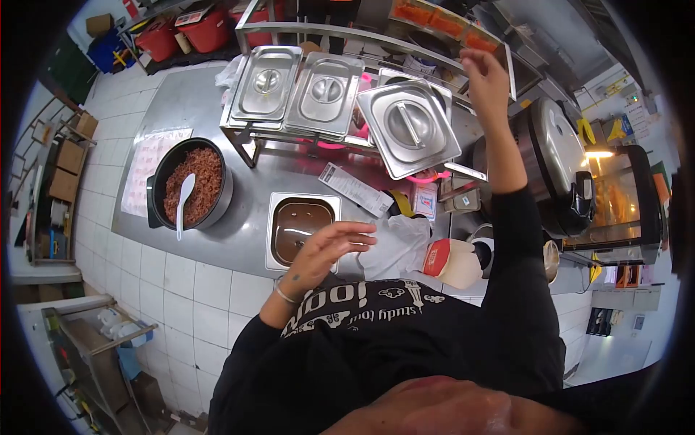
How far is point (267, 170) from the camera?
59.4 cm

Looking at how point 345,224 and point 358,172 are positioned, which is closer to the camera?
point 345,224

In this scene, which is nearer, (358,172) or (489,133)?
(489,133)

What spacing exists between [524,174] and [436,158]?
0.177m

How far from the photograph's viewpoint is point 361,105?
14.24 inches

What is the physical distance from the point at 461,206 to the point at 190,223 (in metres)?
0.731

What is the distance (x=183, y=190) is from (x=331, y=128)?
44.1cm

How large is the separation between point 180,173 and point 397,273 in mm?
681

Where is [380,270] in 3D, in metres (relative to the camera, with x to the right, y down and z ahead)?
(0.088, 0.129, 0.579)

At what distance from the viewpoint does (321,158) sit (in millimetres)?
703

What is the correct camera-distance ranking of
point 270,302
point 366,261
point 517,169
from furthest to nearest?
point 366,261 > point 270,302 > point 517,169

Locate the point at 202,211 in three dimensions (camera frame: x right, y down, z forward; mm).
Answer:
(-354, -25, 459)

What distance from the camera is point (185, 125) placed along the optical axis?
1.845 feet

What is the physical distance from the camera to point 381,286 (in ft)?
1.051

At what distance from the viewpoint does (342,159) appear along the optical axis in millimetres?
702

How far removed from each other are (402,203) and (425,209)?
0.248ft

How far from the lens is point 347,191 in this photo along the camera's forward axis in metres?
0.584

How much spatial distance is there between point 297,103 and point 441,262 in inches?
18.01

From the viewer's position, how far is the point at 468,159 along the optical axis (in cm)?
65.8

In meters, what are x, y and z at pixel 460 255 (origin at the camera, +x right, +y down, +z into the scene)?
(0.309, 0.090, 0.547)

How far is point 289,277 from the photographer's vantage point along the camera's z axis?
0.320 meters

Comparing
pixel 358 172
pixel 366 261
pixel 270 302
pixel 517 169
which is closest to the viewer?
pixel 517 169
